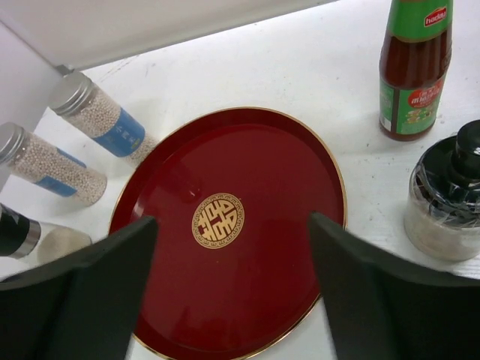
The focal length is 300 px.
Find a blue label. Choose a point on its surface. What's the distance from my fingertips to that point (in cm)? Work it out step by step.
Where the fingertips would meet: pixel (231, 221), depth ≈ 14.9 cm
Blue label: pixel (125, 136), depth ≈ 40.0 cm
Ahead = object depth - fingertip depth = 40.0 - 14.9 = 25.1 cm
Right of the fingertips ≈ -15.2 cm
Down from the fingertips ≈ -8.2 cm
Straight-line distance = √(ahead² + right² + down²) = √(25.1² + (-15.2)² + (-8.2)²) = 30.5 cm
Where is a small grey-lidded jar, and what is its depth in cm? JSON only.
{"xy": [77, 100], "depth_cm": 33.9}
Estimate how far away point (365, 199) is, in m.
0.301
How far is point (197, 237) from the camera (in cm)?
35.7
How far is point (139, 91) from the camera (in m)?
0.553
